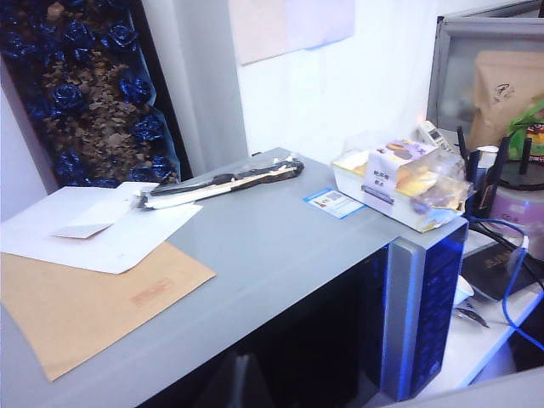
(1) The snack box at pixel (399, 182) sits on which side of the fingers, left or right?
Solution: right
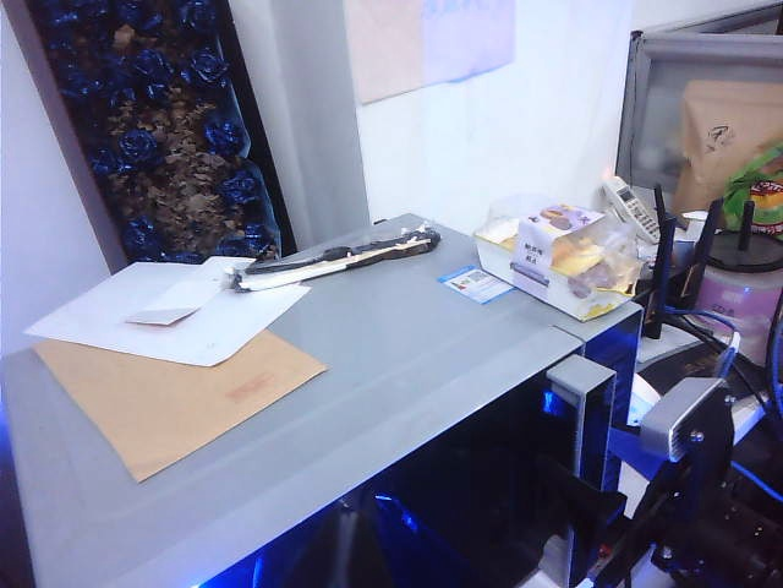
(2) The small blue card at pixel (475, 282) sits on which side of the fingers, left or right?
Solution: right
